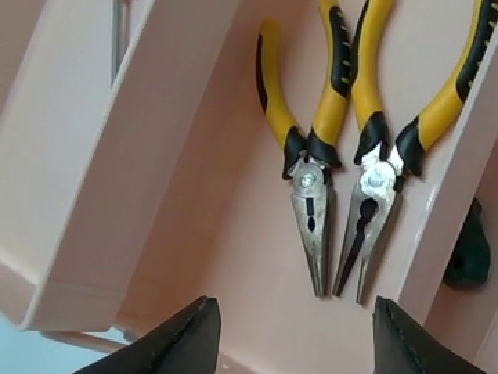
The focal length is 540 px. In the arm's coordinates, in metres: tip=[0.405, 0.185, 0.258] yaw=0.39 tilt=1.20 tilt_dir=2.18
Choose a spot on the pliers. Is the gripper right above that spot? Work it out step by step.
Pliers: pixel (388, 166)
Spot straight below the gripper: (486, 361)
Offset right in the image ≈ -0.011 m
Offset up in the image ≈ 0.084 m
Image right, in the arm's axes = (cos(yaw), sin(yaw)) = (cos(0.39), sin(0.39)) = (0.925, 0.380)
Image up, in the arm's axes = (-sin(yaw), cos(yaw)) = (-0.380, 0.925)
Move = offset right * image right + offset up * image up = -0.011 * (0.925, 0.380) + 0.084 * (-0.380, 0.925) = (-0.042, 0.074) m
Target = tip + move = (0.405, 0.185) + (-0.042, 0.074) = (0.363, 0.259) m
Length of the move = sqrt((-0.042)^2 + 0.074^2) = 0.085 m
Lined up (within 0.02 m)? 0.085 >= 0.02, so no
